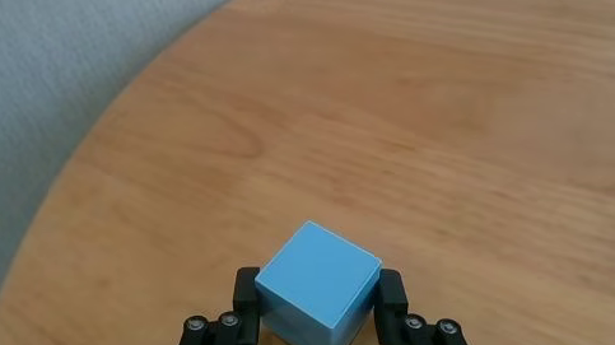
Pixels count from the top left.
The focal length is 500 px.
1. Can I get the width of the blue cube at x=316, y=285? No need to be exact.
about 38 mm
